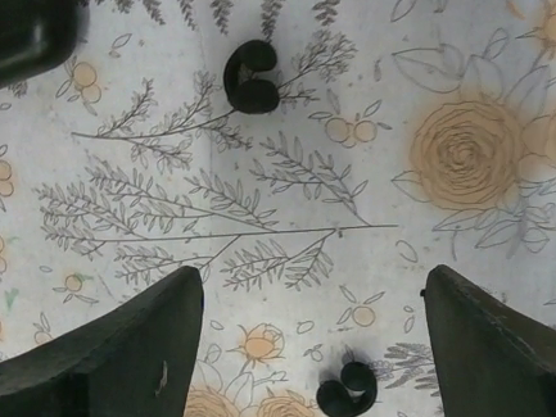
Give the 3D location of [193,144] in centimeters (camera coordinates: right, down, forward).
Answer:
(-3.3, -2.6, 22.6)

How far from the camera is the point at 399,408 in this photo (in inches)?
9.24

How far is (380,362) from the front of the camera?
0.758 ft

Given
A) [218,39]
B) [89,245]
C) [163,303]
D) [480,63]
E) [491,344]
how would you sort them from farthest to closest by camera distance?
1. [89,245]
2. [218,39]
3. [480,63]
4. [163,303]
5. [491,344]

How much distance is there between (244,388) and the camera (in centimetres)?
25.1

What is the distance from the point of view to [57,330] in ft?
0.88

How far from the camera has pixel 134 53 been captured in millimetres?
222

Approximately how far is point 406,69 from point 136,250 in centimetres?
13.6

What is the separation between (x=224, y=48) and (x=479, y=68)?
9.4 centimetres

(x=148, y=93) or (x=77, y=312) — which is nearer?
(x=148, y=93)

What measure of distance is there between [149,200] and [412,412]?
0.472 feet

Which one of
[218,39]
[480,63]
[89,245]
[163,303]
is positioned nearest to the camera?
[163,303]

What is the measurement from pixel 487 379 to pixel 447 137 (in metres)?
0.12

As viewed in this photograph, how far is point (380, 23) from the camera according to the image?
19.6 centimetres

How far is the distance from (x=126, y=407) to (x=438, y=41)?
0.16m

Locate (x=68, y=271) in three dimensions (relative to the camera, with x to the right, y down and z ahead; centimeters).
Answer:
(-9.4, 2.9, 25.8)

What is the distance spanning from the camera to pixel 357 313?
0.748 feet

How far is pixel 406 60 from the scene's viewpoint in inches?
7.75

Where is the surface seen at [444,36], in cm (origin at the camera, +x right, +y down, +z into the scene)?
(5.9, -6.0, 19.1)

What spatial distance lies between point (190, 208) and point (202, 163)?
0.02 meters

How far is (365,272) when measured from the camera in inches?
8.75

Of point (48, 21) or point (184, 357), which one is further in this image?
point (48, 21)

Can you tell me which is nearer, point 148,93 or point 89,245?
point 148,93
